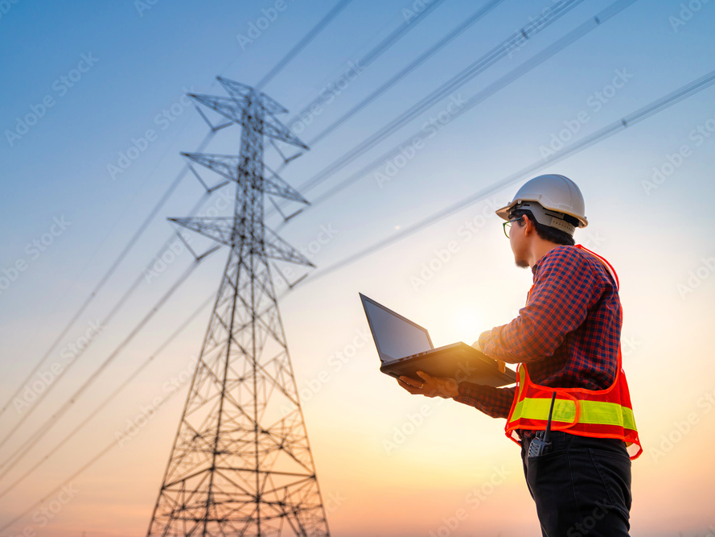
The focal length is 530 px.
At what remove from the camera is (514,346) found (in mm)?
2267

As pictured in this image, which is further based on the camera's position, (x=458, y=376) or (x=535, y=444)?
(x=458, y=376)

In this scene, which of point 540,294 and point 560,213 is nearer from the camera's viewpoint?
point 540,294

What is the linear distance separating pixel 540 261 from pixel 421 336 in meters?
1.46

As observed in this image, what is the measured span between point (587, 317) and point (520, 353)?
15.9 inches

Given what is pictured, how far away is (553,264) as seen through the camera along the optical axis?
235cm

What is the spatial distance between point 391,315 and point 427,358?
89cm

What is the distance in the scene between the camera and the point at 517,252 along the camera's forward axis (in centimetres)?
286

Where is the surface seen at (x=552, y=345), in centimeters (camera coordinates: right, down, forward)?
(83, 33, 221)

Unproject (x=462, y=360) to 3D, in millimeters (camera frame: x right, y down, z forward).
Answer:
(517, 449, 2567)

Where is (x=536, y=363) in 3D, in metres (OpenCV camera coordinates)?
(0.84, 0.44, 2.45)

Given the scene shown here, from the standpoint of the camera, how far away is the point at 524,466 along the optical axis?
2.41 metres

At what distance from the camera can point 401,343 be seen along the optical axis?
3.36m

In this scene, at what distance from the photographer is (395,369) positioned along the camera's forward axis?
9.28ft

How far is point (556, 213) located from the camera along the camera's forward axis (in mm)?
2801

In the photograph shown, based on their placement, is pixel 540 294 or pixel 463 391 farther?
pixel 463 391

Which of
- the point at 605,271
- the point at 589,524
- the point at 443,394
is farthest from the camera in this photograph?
the point at 443,394

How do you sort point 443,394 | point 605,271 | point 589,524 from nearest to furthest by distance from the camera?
point 589,524
point 605,271
point 443,394

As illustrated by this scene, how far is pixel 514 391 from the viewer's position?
298 centimetres

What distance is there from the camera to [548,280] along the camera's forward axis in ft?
7.57

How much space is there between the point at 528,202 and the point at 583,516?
5.15 feet

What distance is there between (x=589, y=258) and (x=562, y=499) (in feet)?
3.49

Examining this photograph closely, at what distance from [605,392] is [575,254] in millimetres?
620
